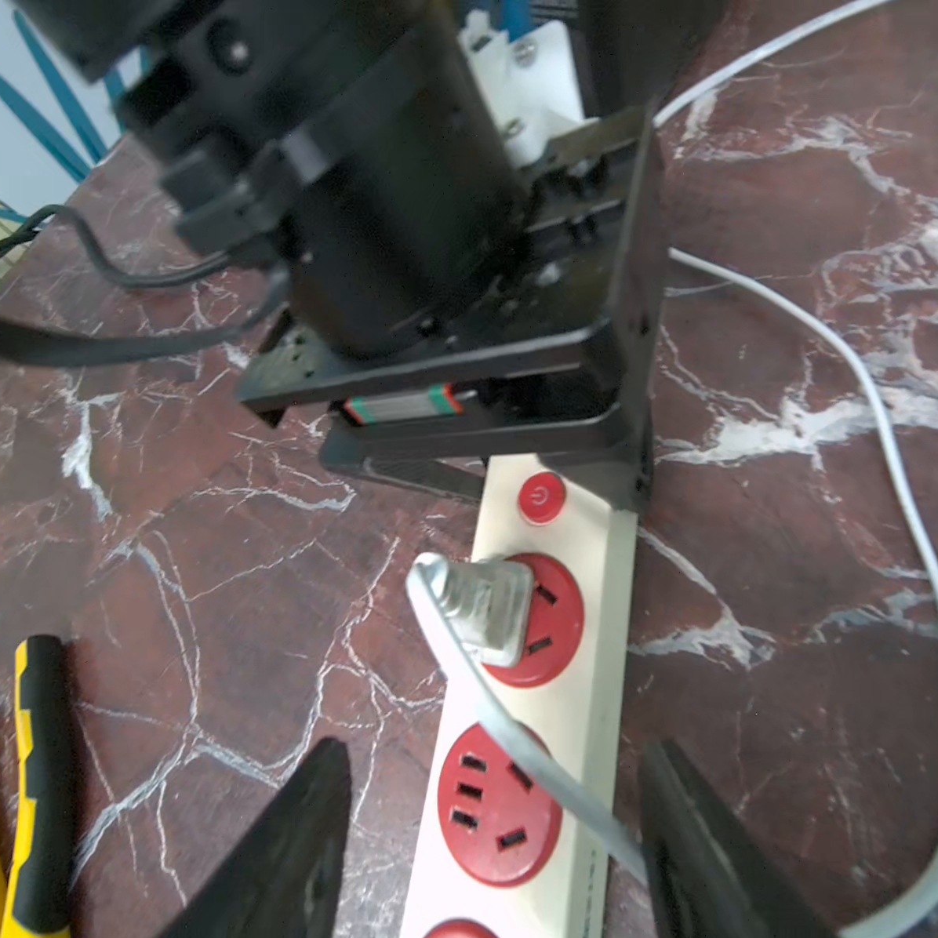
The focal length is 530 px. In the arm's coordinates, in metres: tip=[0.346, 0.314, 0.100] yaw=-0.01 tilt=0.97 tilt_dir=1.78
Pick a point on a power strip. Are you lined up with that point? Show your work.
Power strip: at (568, 710)
Going straight down, the gripper lands at: (556, 763)
Offset right in the picture ≈ 0.005 m
Offset up in the picture ≈ 0.012 m
Picture right, in the arm's axes = (cos(yaw), sin(yaw)) = (cos(-0.01), sin(-0.01)) = (1.000, -0.010)
Picture up, in the arm's axes = (-sin(yaw), cos(yaw)) = (0.010, 1.000)
Move = offset right × picture right + offset up × picture up = 0.005 × (1.000, -0.010) + 0.012 × (0.010, 1.000) = (0.005, 0.012) m
Goal = tip + move = (0.346, 0.314) + (0.005, 0.012) = (0.351, 0.326) m
Distance to move = √(0.005² + 0.012²) = 0.013 m
Lined up (within 0.02 m)? 0.013 < 0.02, so yes
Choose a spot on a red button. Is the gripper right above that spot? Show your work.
Red button: at (542, 495)
Going straight down, the gripper lands at: (556, 763)
Offset right in the picture ≈ 0.000 m
Offset up in the picture ≈ 0.071 m
Picture right, in the arm's axes = (cos(yaw), sin(yaw)) = (cos(-0.01), sin(-0.01)) = (1.000, -0.010)
Picture up, in the arm's axes = (-sin(yaw), cos(yaw)) = (0.010, 1.000)
Move = offset right × picture right + offset up × picture up = 0.000 × (1.000, -0.010) + 0.071 × (0.010, 1.000) = (0.001, 0.071) m
Goal = tip + move = (0.346, 0.314) + (0.001, 0.071) = (0.347, 0.385) m
Distance to move = √(0.001² + 0.071²) = 0.071 m
Lined up (within 0.02 m)? 0.071 ≥ 0.02, so no
